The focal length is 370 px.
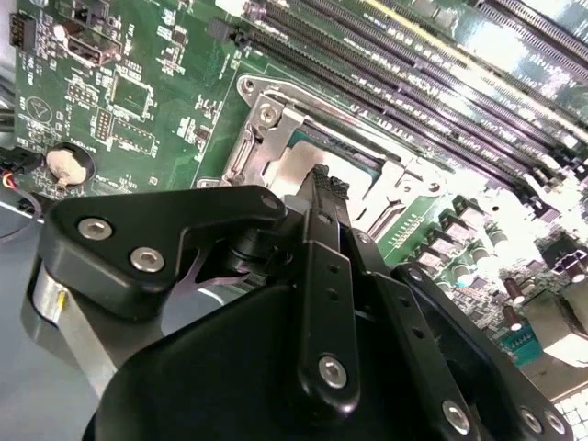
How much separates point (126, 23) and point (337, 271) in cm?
13.0

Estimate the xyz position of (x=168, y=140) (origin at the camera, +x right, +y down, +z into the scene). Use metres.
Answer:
(-0.058, -0.037, 0.170)

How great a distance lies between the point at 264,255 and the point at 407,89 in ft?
0.287

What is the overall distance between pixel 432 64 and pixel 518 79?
33 millimetres

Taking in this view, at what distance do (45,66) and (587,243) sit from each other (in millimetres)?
263

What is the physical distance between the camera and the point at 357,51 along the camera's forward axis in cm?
13.6

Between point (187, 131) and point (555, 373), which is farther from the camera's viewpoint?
point (555, 373)

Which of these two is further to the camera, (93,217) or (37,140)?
(37,140)

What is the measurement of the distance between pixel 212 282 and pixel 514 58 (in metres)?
0.132

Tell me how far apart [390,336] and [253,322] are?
1.23 inches

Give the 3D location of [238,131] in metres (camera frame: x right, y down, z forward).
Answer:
(-0.024, -0.039, 0.163)

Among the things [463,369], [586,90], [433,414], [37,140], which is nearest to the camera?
[433,414]

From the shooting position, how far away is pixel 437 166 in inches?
6.26

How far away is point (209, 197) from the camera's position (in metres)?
0.102

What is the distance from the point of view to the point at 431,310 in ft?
0.353

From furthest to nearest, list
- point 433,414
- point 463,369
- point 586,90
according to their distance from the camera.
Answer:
point 586,90 > point 463,369 > point 433,414

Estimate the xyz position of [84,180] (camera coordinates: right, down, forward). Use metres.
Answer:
(-0.106, -0.020, 0.186)

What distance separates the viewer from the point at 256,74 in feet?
0.486

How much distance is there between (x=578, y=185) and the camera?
0.141 meters

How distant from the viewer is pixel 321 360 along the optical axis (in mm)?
63

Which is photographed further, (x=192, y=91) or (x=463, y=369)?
(x=192, y=91)

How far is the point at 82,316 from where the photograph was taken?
0.224 ft

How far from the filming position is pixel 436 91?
14.1 centimetres
